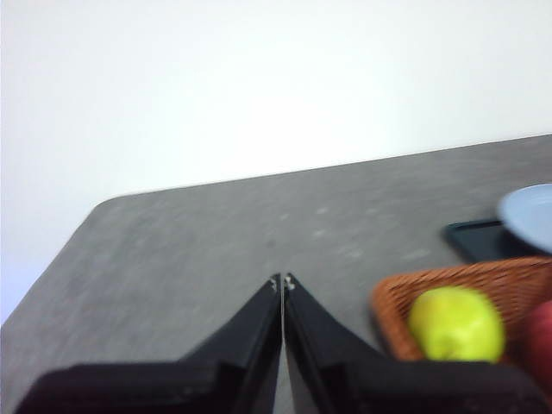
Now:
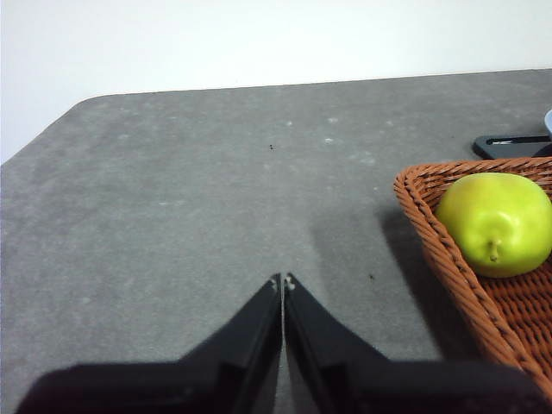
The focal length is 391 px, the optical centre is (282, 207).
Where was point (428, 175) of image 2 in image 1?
[400, 286]
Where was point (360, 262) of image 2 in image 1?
hidden
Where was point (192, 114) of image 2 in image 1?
[199, 212]
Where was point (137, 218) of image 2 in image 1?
[161, 328]
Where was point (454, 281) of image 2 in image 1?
hidden
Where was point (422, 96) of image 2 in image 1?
[398, 179]
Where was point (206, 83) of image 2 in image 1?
[208, 178]
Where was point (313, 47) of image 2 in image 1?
[300, 142]
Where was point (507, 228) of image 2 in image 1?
[460, 342]
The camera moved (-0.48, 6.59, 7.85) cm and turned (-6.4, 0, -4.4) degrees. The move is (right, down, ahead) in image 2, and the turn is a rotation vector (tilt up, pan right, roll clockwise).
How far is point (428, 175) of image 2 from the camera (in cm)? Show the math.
In image 1: (400, 286)
Lens distortion: small
Corrected for the turn = (400, 286) rotated by (6.4, 0, 4.4) degrees = (393, 250)
Parallax in y = 250 − 175 = 75 px
Pixels from centre = 250 − 207 = 43 px
Depth = (focal length × move down − pixels from centre × move ahead) ÷ parallax = (391 × 6.59 − 43 × 7.85) ÷ 75 = (2576.69 − 337.55) ÷ 75 = 2239.14 ÷ 75 = 29.9 cm
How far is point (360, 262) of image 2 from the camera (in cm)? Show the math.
In image 1: hidden, so can't triangulate
Estimated depth ≈ 31.7 cm
